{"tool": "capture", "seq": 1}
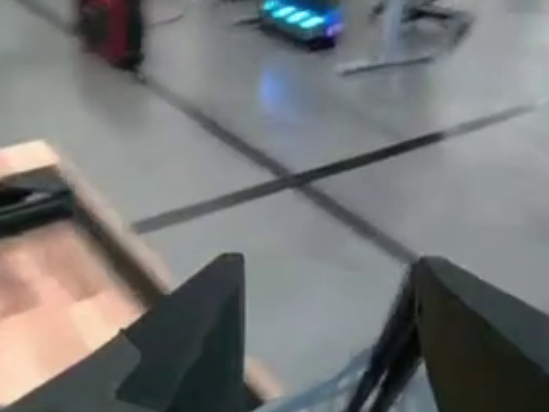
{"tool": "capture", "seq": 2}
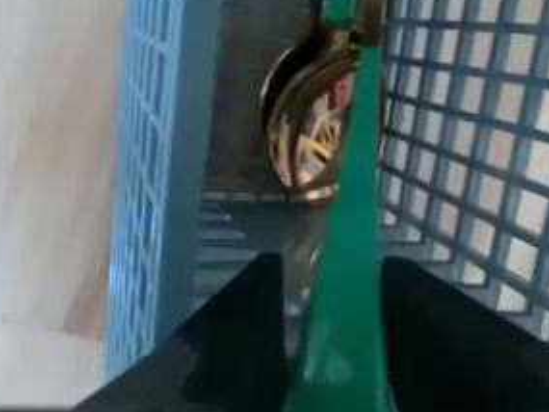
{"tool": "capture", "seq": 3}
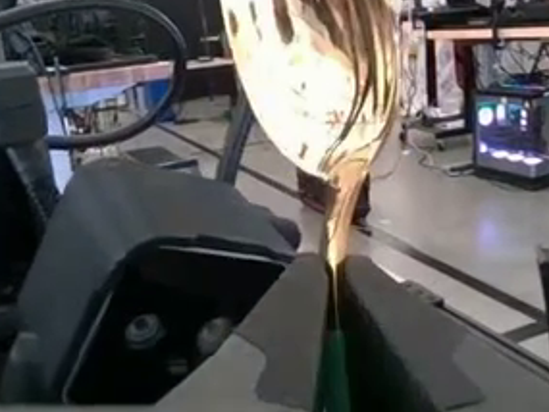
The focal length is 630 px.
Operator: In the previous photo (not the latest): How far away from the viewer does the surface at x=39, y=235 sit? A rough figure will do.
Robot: About 0.2 meters.
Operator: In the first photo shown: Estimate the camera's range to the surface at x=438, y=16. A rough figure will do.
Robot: About 4.0 meters.
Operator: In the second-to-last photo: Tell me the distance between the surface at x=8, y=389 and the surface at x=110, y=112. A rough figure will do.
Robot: About 0.1 meters.
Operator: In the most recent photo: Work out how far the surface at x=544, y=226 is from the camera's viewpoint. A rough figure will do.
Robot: About 2.9 meters.
